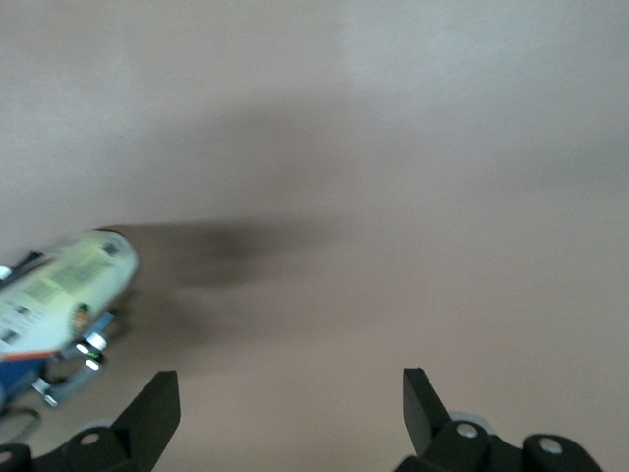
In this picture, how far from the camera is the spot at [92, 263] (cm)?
37.0
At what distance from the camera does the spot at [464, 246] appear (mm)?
401
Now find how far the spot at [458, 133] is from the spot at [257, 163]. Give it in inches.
7.8
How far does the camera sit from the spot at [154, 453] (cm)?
12.7
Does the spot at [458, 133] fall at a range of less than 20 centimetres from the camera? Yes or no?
no
